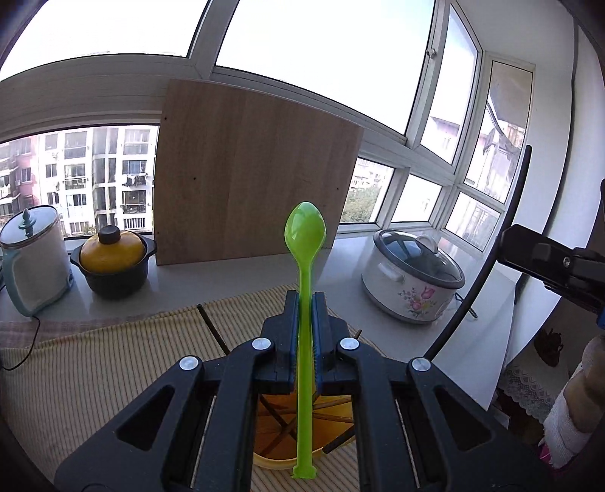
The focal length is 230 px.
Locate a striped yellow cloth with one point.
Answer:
(95, 363)

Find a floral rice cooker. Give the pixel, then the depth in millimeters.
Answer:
[412,280], 458 millimeters

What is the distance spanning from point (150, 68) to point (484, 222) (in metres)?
1.885

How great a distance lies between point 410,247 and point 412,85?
31.71 inches

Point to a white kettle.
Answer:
[32,257]

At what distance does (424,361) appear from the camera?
0.213ft

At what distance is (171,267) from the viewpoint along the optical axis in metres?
0.480

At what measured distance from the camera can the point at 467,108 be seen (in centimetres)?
113.5

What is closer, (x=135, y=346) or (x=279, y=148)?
(x=135, y=346)

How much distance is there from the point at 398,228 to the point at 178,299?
43.60 inches

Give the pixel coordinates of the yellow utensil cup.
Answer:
[272, 460]

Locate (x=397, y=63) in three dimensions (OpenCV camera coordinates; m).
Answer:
(0.390, -0.729, 0.709)

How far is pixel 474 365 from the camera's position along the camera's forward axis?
41.0 centimetres

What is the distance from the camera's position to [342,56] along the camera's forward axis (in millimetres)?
584

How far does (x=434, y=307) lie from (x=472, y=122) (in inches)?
60.26

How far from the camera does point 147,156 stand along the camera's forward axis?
0.437m

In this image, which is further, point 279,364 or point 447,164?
point 447,164

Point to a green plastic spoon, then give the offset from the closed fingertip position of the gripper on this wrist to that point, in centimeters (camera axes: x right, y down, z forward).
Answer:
(304, 235), offset (0.1, -3.7, 0.8)

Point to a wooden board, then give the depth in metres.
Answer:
[250,170], 0.510 metres

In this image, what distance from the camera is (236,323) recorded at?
39.8 cm

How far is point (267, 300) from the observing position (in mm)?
471

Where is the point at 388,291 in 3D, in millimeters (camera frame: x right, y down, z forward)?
(195, 121, 501)

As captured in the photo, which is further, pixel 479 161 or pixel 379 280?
pixel 479 161
